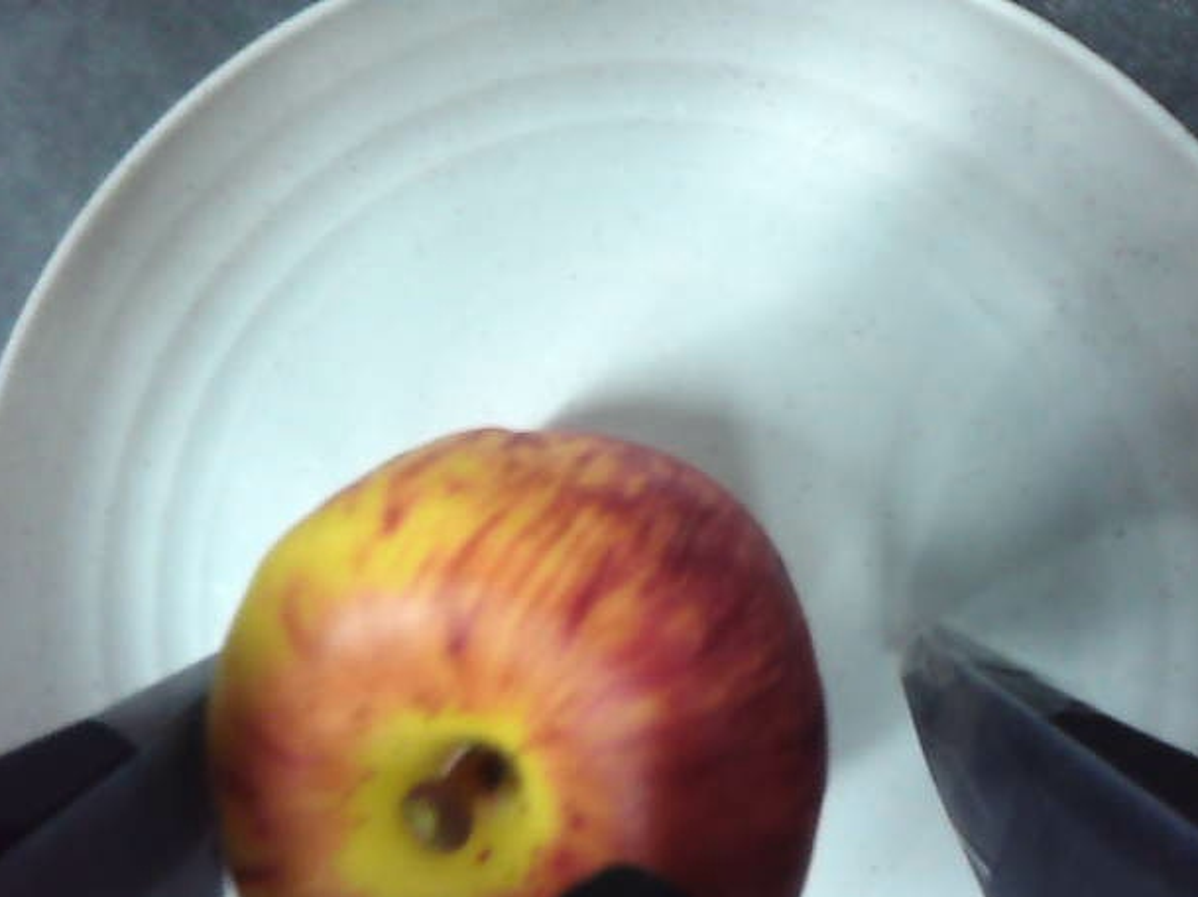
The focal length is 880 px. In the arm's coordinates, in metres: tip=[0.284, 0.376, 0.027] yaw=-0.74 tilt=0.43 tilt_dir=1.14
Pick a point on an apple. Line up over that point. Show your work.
Apple: at (524, 689)
Where the gripper would land: (607, 640)
Offset right in the picture ≈ 0.000 m
Offset up in the picture ≈ 0.004 m
Picture right, in the arm's axes = (cos(yaw), sin(yaw)) = (cos(-0.74), sin(-0.74)) = (0.738, -0.674)
Picture up, in the arm's axes = (-sin(yaw), cos(yaw)) = (0.674, 0.738)
Move = offset right * picture right + offset up * picture up = 0.000 * (0.738, -0.674) + 0.004 * (0.674, 0.738) = (0.003, 0.003) m
Goal = tip + move = (0.284, 0.376) + (0.003, 0.003) = (0.287, 0.379) m
Distance to move = sqrt(0.003^2 + 0.003^2) = 0.004 m
Lined up to begin with (within 0.02 m)? 0.004 < 0.02, so yes
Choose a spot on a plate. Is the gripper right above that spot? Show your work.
Plate: at (551, 237)
Where the gripper would land: (607, 640)
Offset right in the picture ≈ -0.011 m
Offset up in the picture ≈ 0.063 m
Picture right, in the arm's axes = (cos(yaw), sin(yaw)) = (cos(-0.74), sin(-0.74)) = (0.738, -0.674)
Picture up, in the arm's axes = (-sin(yaw), cos(yaw)) = (0.674, 0.738)
Move = offset right * picture right + offset up * picture up = -0.011 * (0.738, -0.674) + 0.063 * (0.674, 0.738) = (0.034, 0.054) m
Goal = tip + move = (0.284, 0.376) + (0.034, 0.054) = (0.318, 0.430) m
Distance to move = sqrt(0.034^2 + 0.054^2) = 0.064 m
Lined up (within 0.02 m)? 0.064 >= 0.02, so no
